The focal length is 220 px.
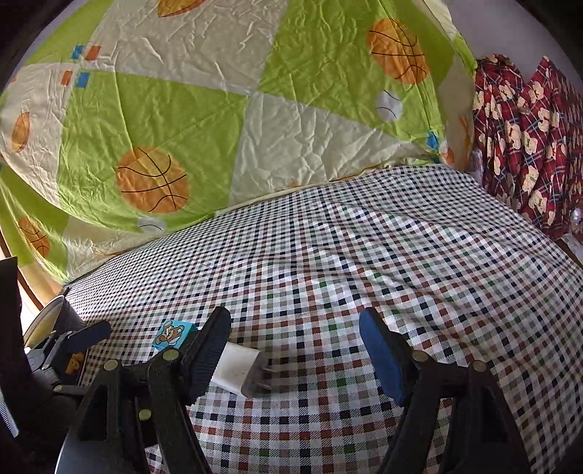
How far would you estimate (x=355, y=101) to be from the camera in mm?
334

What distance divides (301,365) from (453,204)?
12.03 inches

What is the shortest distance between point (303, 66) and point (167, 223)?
41.3cm

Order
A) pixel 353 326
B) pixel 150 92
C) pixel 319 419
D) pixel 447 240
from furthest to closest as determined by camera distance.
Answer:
pixel 150 92 → pixel 447 240 → pixel 353 326 → pixel 319 419

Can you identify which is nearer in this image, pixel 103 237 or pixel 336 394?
pixel 336 394

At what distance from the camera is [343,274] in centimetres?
22.1

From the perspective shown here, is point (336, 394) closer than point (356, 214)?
Yes

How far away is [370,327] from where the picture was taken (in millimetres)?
98

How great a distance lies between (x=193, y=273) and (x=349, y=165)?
33.5cm

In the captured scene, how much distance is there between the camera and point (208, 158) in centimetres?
35.9

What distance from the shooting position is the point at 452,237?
0.703 ft

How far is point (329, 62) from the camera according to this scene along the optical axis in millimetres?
288

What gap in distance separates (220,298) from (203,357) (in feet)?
0.555

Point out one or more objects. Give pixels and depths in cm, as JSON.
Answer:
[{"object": "charger", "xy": [242, 372], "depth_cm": 13.6}, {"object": "cube", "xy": [171, 335], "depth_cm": 16.4}]

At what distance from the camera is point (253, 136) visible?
0.353 meters

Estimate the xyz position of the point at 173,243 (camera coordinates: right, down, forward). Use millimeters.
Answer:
(-240, -16, 401)

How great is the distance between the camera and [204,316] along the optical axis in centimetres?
22.1

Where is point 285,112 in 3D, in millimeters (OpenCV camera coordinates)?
(-15, -241, 335)
